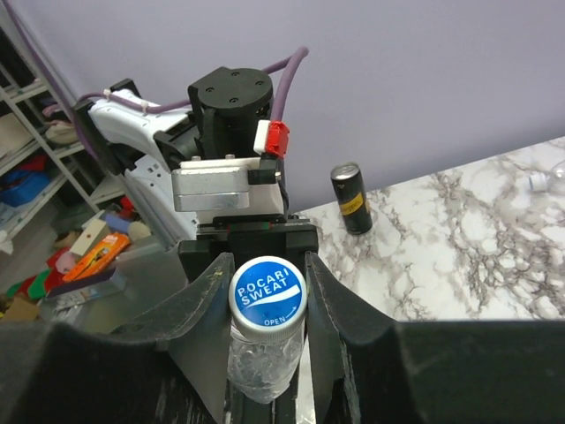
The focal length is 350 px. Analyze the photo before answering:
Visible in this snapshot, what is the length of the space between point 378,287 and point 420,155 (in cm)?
36.1

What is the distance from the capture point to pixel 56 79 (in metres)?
0.67

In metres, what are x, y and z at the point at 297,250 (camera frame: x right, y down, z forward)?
(0.008, 0.024, 0.227)

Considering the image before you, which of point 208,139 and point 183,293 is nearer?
point 183,293

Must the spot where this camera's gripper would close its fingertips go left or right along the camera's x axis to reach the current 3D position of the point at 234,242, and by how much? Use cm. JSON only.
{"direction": "left", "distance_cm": 2.8}

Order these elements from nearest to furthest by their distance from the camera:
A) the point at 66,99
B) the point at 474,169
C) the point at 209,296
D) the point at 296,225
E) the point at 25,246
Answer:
the point at 209,296 → the point at 296,225 → the point at 66,99 → the point at 474,169 → the point at 25,246

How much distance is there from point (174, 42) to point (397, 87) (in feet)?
1.47

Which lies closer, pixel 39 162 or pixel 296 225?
pixel 296 225

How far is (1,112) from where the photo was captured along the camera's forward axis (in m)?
2.15

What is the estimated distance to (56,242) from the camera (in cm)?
256.6

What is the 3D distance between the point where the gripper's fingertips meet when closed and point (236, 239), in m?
0.09

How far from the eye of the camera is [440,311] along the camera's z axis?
1.704ft

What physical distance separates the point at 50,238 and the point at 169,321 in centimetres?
310.8

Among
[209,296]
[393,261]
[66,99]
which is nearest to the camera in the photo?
[209,296]

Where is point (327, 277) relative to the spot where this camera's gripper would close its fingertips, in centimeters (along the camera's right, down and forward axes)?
(2.0, 0.0, -4.0)

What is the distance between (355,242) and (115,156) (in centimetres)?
45.7

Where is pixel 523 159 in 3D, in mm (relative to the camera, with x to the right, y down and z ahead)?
(497, -113, 713)

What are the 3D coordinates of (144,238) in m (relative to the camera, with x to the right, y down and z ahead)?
(-0.403, 0.072, 0.990)

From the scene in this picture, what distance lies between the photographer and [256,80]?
0.26 m

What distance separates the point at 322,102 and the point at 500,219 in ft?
1.33

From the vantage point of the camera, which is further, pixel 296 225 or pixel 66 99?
pixel 66 99

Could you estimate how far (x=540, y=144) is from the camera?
0.73 m

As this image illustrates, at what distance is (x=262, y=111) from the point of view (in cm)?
25.2

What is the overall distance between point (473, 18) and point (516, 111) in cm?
22.8

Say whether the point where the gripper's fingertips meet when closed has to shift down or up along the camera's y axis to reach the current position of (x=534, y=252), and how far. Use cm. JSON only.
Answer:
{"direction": "down", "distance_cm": 4.1}

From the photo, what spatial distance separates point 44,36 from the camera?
0.64m

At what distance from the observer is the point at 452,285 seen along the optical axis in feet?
1.79
